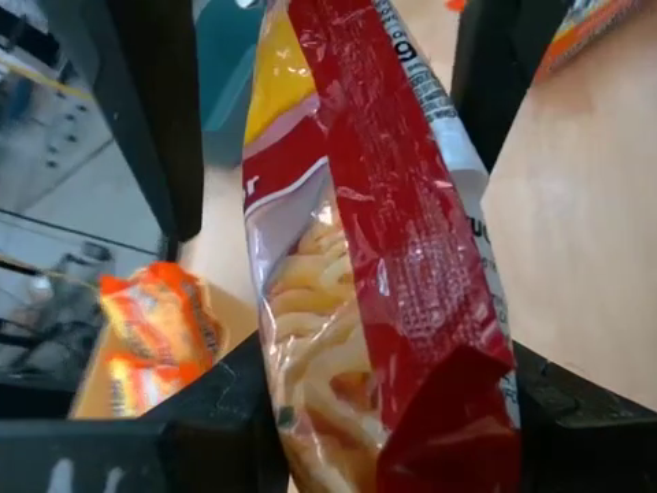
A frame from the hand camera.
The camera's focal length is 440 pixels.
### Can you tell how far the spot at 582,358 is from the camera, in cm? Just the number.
22.5

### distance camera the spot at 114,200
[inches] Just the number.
120.6

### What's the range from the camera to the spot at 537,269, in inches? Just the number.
10.1

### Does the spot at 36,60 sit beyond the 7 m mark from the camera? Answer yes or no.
no

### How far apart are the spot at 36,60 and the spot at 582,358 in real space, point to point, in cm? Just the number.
526.2

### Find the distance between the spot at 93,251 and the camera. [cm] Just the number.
289.7

